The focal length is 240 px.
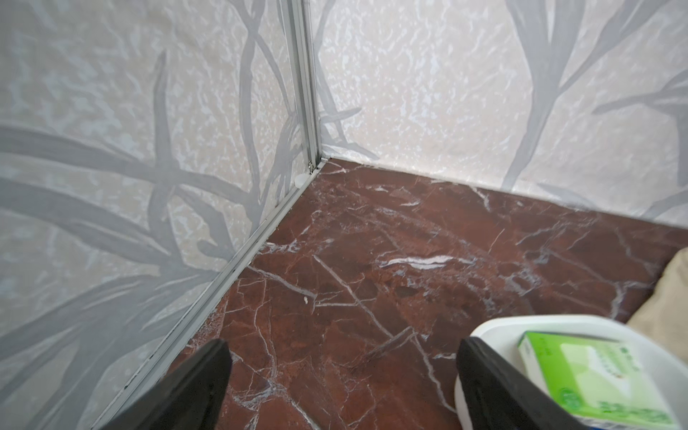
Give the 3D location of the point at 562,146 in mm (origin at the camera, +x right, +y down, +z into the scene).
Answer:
(346, -99, 379)

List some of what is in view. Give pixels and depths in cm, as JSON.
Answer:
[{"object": "green pack", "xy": [595, 375], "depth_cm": 17.6}]

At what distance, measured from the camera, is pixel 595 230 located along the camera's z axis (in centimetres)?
35.1

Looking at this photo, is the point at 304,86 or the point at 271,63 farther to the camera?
the point at 304,86

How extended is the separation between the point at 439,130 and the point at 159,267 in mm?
465

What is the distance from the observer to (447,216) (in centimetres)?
37.9

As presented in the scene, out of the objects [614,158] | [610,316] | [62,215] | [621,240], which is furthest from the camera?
[614,158]

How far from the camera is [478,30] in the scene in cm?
34.0

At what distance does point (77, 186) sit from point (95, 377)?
0.186 m

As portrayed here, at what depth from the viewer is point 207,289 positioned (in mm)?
357

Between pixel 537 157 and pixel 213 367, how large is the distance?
1.659 feet

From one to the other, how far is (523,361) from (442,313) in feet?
0.258

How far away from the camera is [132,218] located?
24.8 cm

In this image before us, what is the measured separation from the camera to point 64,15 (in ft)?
0.584

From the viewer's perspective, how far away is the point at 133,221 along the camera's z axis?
0.819 ft

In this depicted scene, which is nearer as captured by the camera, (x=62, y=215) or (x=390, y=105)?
(x=62, y=215)

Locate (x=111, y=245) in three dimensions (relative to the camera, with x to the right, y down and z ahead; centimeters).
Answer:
(-22.7, 3.0, 23.7)

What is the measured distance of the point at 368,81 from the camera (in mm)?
430
